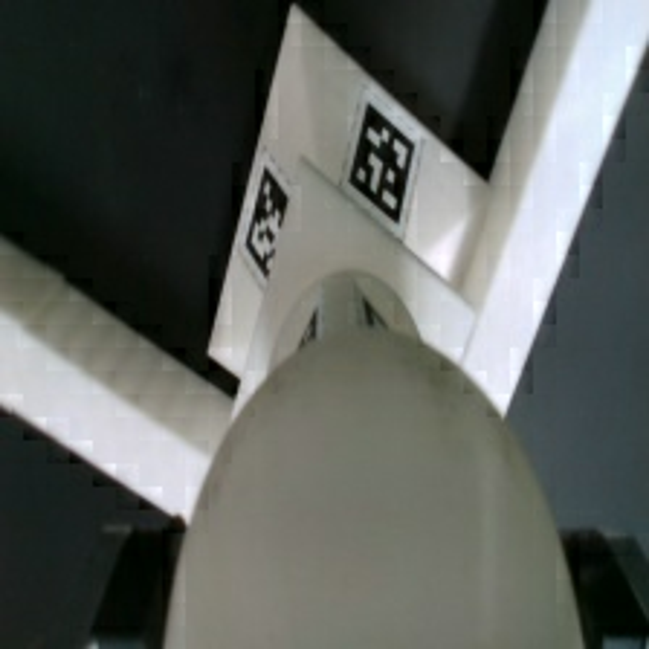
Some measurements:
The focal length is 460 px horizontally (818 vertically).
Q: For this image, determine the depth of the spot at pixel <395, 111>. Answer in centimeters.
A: Estimated at 16.8 cm.
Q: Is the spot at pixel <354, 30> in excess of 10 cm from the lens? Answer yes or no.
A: yes
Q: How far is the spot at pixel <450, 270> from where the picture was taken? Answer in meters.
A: It's roughly 0.173 m from the lens.
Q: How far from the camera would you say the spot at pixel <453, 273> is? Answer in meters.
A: About 0.175 m.
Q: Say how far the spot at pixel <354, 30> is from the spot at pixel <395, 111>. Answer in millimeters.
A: Around 24 mm, point to point.
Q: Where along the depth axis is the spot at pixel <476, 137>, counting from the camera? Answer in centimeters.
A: I'd estimate 18.0 cm.
